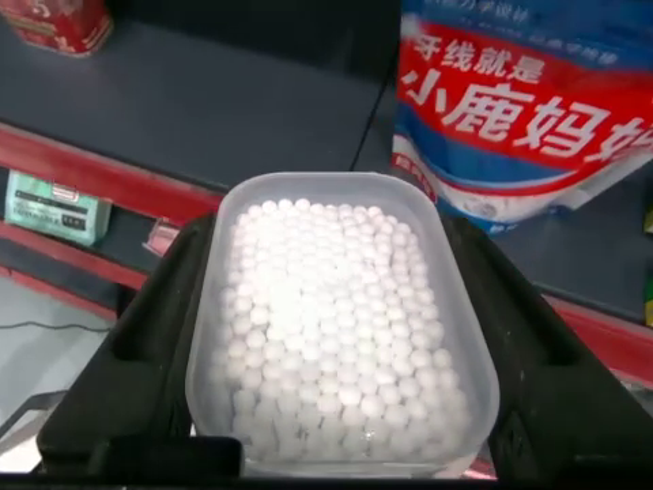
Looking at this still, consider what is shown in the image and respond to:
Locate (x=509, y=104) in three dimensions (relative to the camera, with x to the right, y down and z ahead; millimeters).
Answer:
(89, -69, 224)

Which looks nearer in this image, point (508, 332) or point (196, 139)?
point (508, 332)

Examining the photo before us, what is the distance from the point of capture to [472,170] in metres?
0.259

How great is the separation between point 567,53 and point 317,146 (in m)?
0.169

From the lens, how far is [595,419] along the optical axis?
0.232ft

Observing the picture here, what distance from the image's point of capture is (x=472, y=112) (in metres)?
0.232

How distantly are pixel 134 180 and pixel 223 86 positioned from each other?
0.102m

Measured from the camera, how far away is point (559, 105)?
21.9cm

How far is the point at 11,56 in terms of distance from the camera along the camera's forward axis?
0.361 meters

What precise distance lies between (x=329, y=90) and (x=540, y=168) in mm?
170

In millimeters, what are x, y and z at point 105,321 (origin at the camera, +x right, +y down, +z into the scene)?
(-619, 217, 1200)

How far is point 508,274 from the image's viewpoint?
0.332 ft

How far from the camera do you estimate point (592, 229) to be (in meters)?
0.300

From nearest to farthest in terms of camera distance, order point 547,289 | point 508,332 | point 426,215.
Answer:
1. point 508,332
2. point 426,215
3. point 547,289

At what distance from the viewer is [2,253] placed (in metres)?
1.130

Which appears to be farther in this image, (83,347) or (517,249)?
(83,347)

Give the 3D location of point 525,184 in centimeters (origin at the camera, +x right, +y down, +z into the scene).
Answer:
(11.0, -3.3, 25.6)

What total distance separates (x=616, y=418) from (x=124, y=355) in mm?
82

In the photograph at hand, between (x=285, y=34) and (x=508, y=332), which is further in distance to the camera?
(x=285, y=34)

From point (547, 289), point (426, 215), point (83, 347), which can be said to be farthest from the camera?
point (83, 347)

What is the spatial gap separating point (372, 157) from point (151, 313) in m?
0.255

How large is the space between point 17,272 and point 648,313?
134.3cm

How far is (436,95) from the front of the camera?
235 millimetres
